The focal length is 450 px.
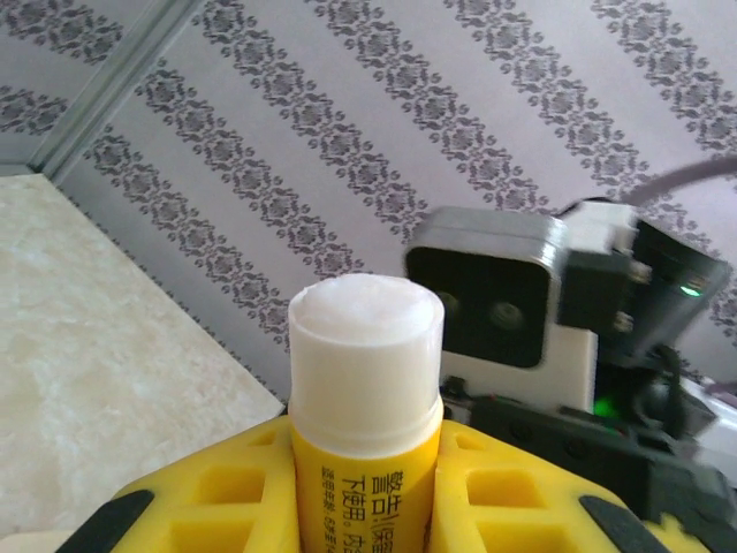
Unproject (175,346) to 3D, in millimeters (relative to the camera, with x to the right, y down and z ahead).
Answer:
(-252, 90, 615)

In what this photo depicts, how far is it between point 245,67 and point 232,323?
0.397m

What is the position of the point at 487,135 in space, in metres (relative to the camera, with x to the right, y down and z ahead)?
(0.184, -0.211, 0.657)

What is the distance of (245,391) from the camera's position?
66.6 centimetres

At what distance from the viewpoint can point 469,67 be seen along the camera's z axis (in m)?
0.636

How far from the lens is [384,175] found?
0.683 meters

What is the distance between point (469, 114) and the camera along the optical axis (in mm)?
652

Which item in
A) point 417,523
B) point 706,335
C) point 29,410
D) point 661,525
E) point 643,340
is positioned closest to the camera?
point 417,523

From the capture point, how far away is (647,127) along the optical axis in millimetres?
637

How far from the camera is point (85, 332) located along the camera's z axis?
0.509 meters

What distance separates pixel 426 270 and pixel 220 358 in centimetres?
59.8

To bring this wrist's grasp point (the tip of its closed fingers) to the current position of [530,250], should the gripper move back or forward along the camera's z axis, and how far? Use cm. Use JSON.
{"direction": "forward", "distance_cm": 2.5}

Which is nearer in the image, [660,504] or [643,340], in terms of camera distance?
[660,504]

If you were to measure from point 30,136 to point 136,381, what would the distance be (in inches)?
15.93

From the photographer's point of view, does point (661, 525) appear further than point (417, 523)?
Yes

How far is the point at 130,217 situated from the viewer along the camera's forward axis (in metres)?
0.724

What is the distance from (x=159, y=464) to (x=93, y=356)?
0.141 meters

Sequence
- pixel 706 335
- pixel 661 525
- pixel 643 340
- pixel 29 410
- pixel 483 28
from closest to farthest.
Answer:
pixel 661 525, pixel 643 340, pixel 29 410, pixel 483 28, pixel 706 335

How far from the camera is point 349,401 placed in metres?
0.062

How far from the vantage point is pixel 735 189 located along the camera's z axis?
0.649 m

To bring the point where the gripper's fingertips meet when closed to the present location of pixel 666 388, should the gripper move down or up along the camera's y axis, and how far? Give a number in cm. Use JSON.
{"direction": "down", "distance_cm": 1.9}

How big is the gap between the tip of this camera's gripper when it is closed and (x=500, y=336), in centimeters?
6.4

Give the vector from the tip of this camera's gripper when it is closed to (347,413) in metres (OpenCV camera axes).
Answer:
(-0.003, -0.016, -0.031)

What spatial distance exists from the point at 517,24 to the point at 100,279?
65.9cm

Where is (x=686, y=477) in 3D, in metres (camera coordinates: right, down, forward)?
(0.087, 0.053, 0.120)

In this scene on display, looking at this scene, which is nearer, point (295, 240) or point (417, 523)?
point (417, 523)

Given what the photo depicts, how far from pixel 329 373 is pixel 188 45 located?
0.736 m
